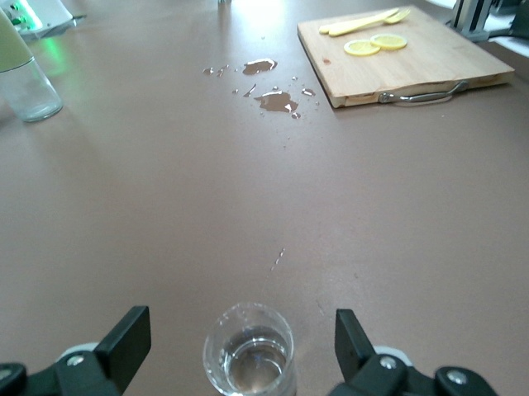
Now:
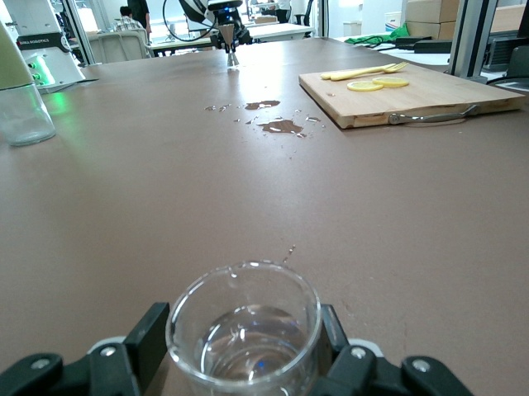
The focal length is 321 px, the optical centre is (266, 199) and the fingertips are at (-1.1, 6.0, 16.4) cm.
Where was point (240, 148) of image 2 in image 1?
[239, 132]
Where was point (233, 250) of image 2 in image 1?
[231, 251]
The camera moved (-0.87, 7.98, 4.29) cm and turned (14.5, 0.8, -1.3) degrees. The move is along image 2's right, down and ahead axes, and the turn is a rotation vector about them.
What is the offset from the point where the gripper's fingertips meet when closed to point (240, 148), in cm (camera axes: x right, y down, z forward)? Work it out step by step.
Match in image 1: (239, 132)
Lens distortion: small
Without the rotation = (239, 132) rotated by (-14.5, -0.8, 1.3) degrees = (236, 214)
Shift in y = 214 - 148 = 66 px
Pixels from centre = 214 - 199 = 15 px
Depth = (focal length * move down - pixels from centre * move ahead) / shift = (321 * 7.98 - 15 * 4.29) / 66 = (2561.58 - 64.35) / 66 = 2497.23 / 66 = 37.8 cm
Right of the camera = (x - centre x) * depth / focal length = (240 - 266) * 37.8 / 321 = -3.1 cm
Down from the camera = (y - centre y) * depth / focal length = (148 - 199) * 37.8 / 321 = -6.0 cm
From the fingertips = (right, down, depth) - fingertips = (-3.1, -6.0, 37.8) - (-1.1, 6.0, 16.4) = (-2.0, -12.0, 21.4) cm
Between the fingers? no
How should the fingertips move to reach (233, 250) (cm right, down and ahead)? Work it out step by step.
Match in image 1: (231, 251)
Lens distortion: small
Without the rotation = (231, 251) rotated by (-14.5, -0.8, 1.3) degrees = (221, 339)
Shift in y = 339 - 250 = 89 px
Pixels from centre = 339 - 199 = 140 px
Depth = (focal length * move down - pixels from centre * move ahead) / shift = (321 * 7.98 - 140 * 4.29) / 89 = (2561.58 - 600.6) / 89 = 1960.98 / 89 = 22.0 cm
Right of the camera = (x - centre x) * depth / focal length = (233 - 266) * 22.0 / 321 = -2.3 cm
Down from the camera = (y - centre y) * depth / focal length = (250 - 199) * 22.0 / 321 = 3.5 cm
From the fingertips = (right, down, depth) - fingertips = (-2.3, 3.5, 22.0) - (-1.1, 6.0, 16.4) = (-1.2, -2.5, 5.6) cm
Between the fingers? no
